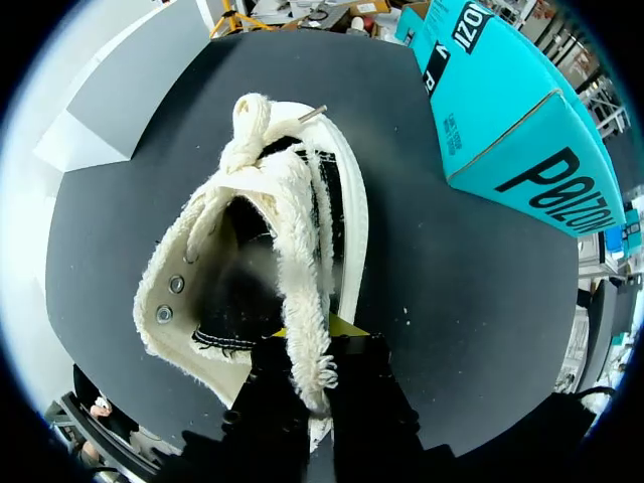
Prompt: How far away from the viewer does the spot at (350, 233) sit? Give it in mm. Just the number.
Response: 141

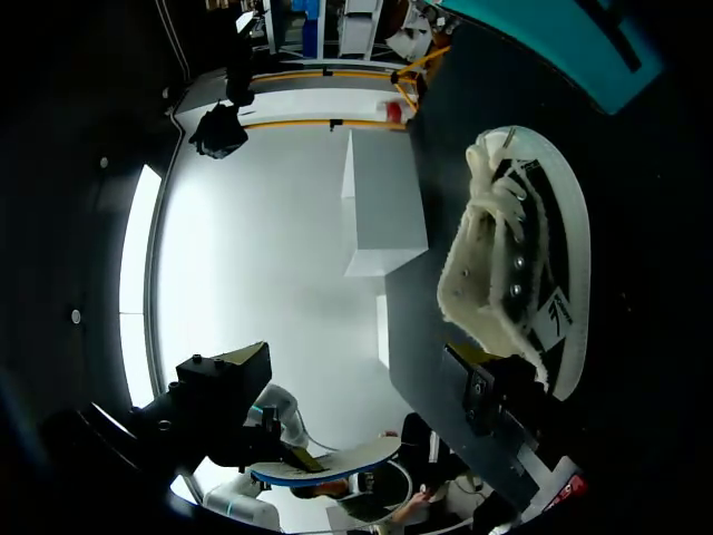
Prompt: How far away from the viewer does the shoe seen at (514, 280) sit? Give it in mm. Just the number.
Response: 120

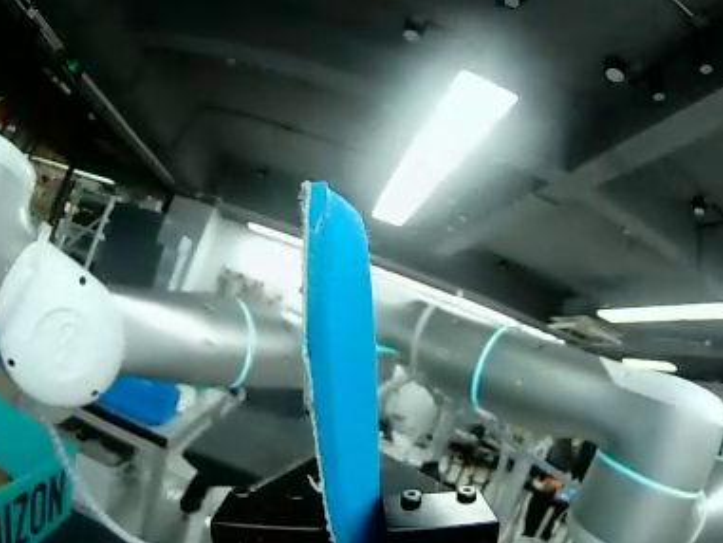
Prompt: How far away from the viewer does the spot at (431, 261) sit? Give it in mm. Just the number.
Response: 4363

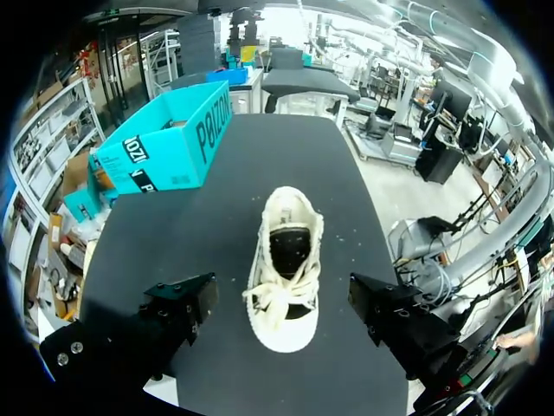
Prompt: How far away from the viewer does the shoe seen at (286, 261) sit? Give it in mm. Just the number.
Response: 235

